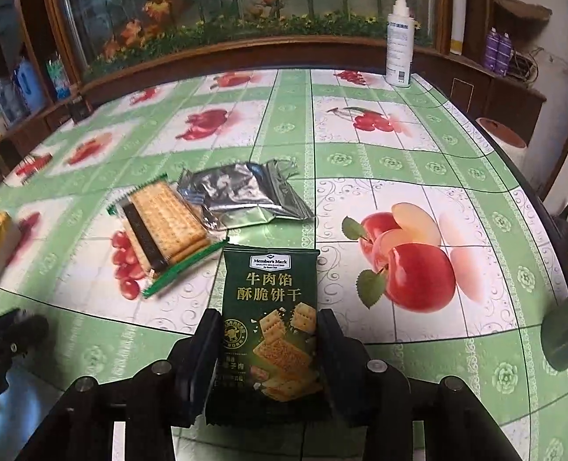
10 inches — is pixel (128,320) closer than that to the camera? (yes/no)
Yes.
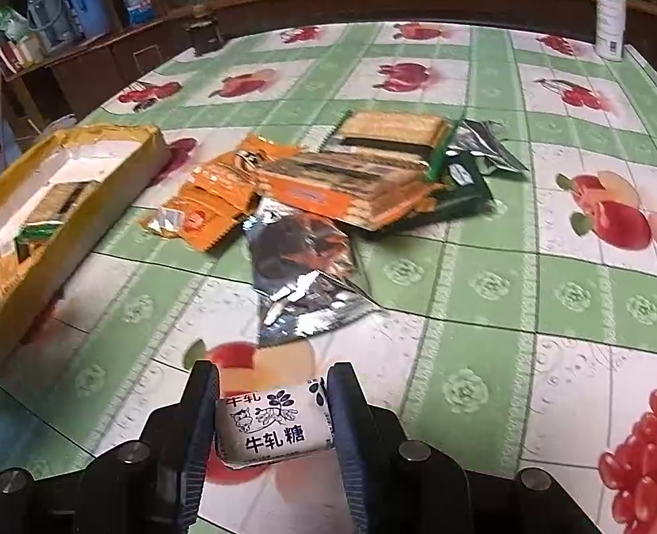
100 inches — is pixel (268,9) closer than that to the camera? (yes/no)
Yes.
